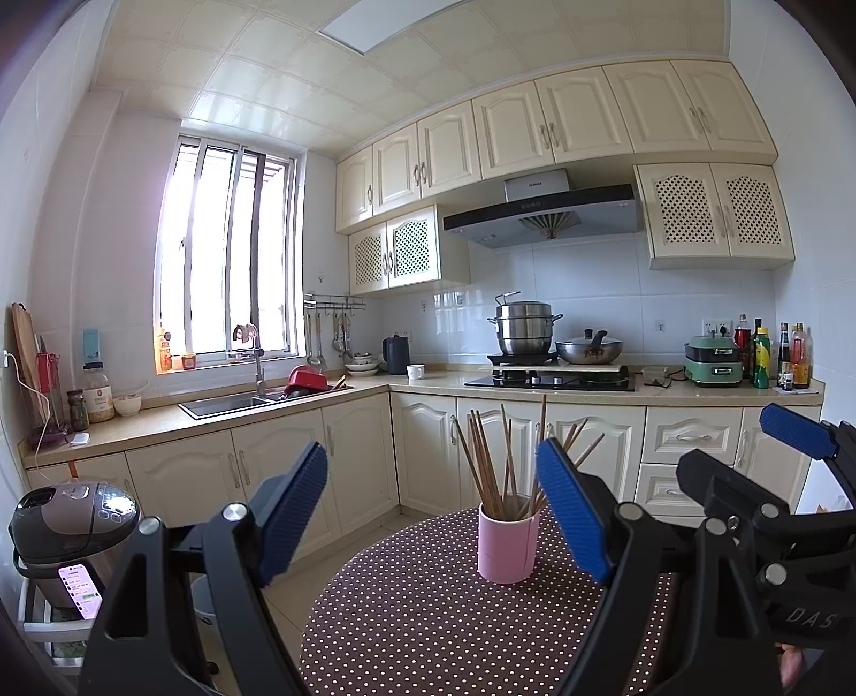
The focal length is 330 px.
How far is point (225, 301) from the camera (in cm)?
156.6
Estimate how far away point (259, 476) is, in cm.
108.8
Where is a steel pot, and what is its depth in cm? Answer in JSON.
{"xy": [525, 330], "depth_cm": 147.3}
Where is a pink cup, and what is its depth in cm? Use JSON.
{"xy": [509, 545], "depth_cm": 35.9}
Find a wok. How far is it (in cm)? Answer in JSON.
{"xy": [588, 351], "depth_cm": 125.1}
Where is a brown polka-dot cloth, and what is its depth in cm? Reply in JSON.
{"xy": [418, 615], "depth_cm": 31.7}
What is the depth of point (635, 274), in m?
1.432
